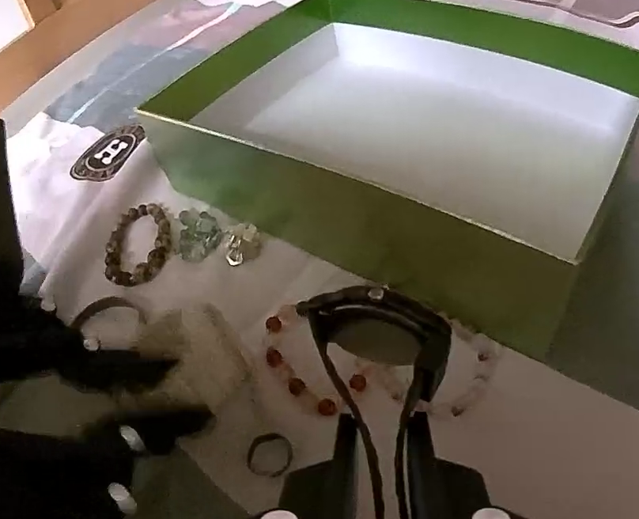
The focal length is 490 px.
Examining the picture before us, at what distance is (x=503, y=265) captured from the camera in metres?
0.178

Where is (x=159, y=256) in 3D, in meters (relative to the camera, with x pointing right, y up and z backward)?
(-0.101, 0.003, -0.296)

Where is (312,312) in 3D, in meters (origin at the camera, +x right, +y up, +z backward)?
(-0.002, -0.014, -0.128)

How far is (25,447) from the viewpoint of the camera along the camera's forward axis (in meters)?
0.124

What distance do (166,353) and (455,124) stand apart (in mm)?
242

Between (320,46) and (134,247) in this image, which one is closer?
(134,247)

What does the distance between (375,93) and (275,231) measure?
158 millimetres

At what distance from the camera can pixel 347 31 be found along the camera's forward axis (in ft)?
1.289

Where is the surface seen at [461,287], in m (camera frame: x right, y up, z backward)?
(0.062, -0.012, -0.206)

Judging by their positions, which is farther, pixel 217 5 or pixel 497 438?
pixel 217 5

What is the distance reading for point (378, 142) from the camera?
0.329 meters

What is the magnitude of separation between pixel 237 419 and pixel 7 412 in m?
0.162

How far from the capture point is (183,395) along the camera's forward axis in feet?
0.693

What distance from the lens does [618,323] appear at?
207 millimetres

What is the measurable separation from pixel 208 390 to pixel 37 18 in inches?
22.25

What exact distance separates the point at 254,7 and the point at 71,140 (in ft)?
0.951

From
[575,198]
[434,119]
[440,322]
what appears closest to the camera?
[440,322]

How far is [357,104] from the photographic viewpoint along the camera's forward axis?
1.198ft

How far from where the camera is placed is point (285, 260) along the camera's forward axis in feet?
0.910

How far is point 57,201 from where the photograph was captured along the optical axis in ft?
1.226

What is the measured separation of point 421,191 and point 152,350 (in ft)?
0.583

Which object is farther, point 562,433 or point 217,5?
point 217,5

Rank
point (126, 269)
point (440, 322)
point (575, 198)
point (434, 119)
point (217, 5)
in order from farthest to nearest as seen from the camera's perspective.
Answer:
1. point (217, 5)
2. point (434, 119)
3. point (126, 269)
4. point (575, 198)
5. point (440, 322)
